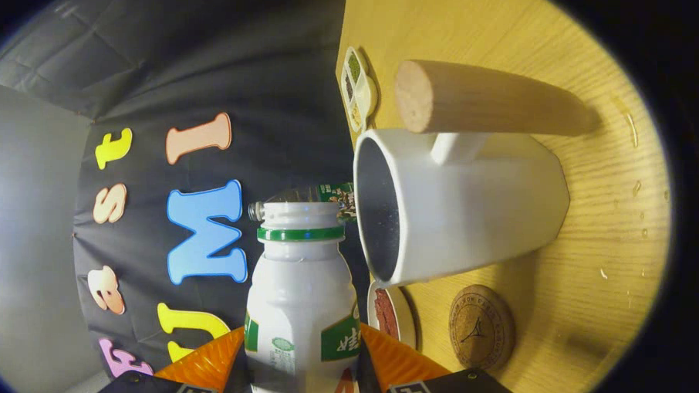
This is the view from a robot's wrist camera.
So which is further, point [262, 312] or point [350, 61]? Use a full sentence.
Depth comparison of point [262, 312] and point [350, 61]: the farther is point [350, 61].

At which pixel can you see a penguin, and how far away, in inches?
I don't see a penguin.

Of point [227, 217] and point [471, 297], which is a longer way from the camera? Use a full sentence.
As for point [227, 217] and point [471, 297], the farther away is point [227, 217].

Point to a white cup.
[468, 208]

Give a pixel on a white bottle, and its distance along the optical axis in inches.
[300, 323], 3.4 in

